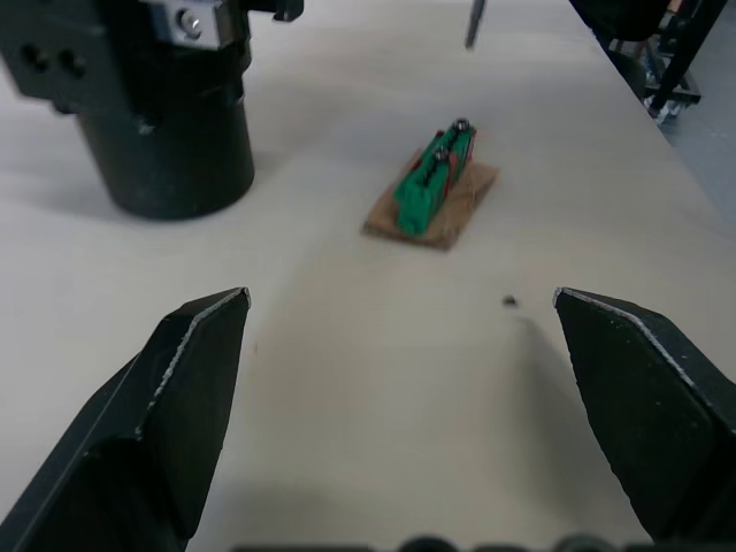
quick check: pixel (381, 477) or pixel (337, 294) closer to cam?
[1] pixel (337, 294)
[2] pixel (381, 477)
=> [2]
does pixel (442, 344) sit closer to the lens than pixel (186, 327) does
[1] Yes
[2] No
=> [2]
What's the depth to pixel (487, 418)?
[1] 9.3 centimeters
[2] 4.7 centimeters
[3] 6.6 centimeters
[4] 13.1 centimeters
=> [1]
